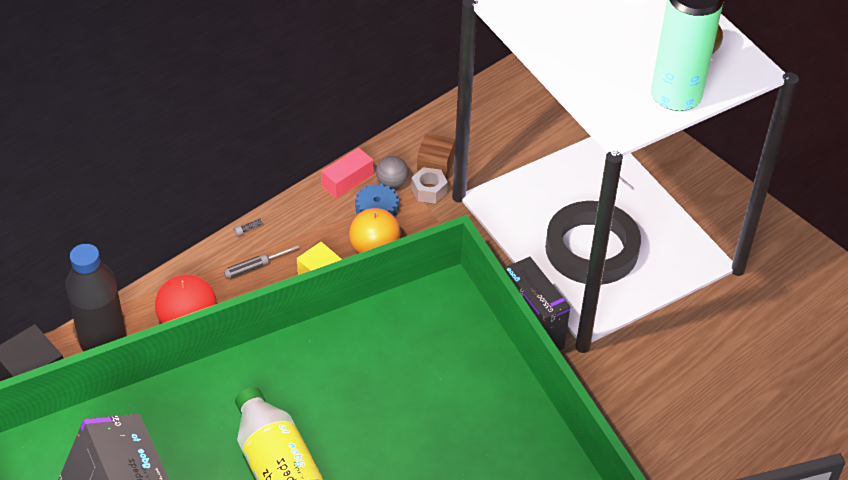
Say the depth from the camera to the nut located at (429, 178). 1.91 metres
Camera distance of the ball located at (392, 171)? 1.88 metres
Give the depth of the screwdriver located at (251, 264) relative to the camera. 1.81 metres
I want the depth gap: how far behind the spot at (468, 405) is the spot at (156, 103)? 1.19 metres
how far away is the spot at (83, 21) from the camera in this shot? 3.03 metres
